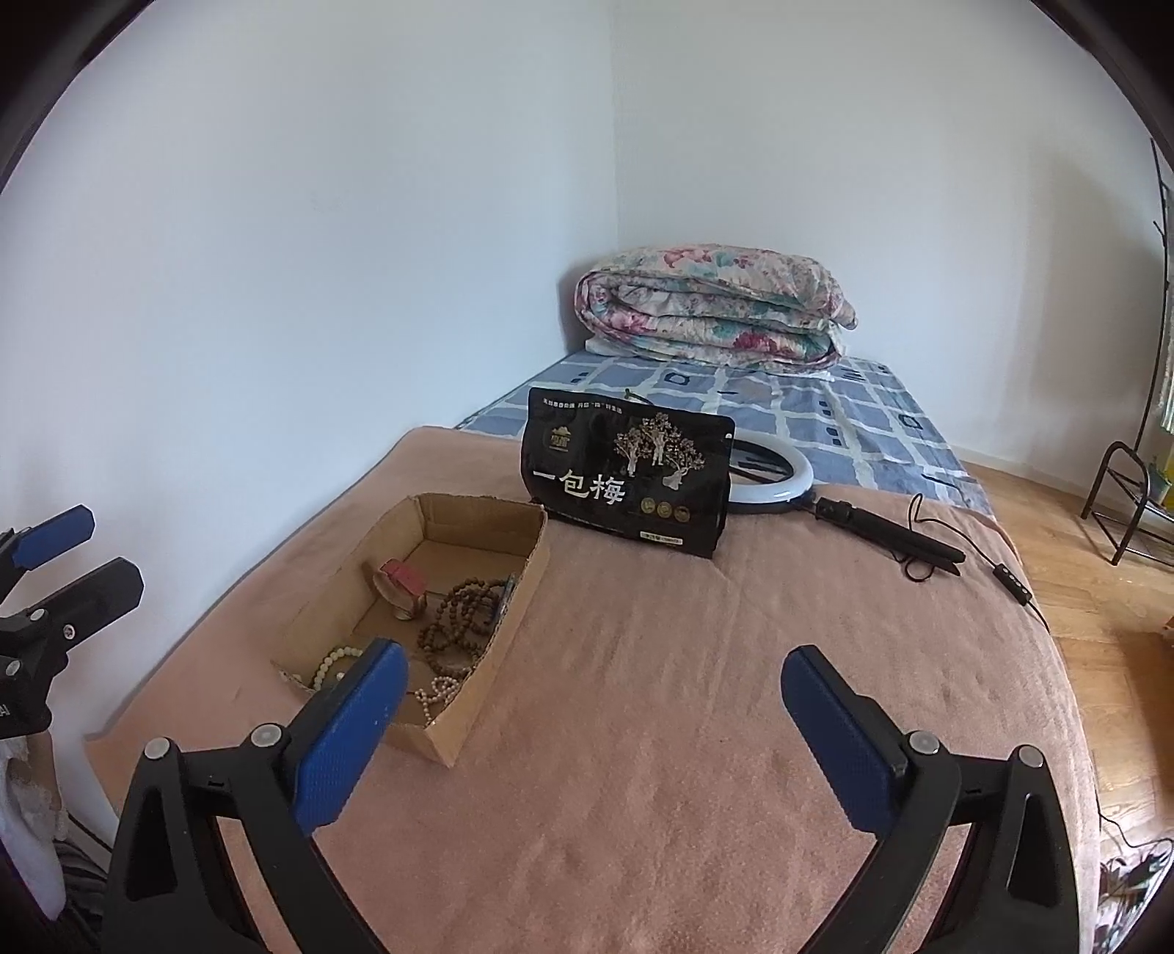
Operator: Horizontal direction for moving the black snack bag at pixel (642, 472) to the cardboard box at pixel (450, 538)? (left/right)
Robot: Left
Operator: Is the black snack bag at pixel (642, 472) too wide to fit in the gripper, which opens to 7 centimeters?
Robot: Yes
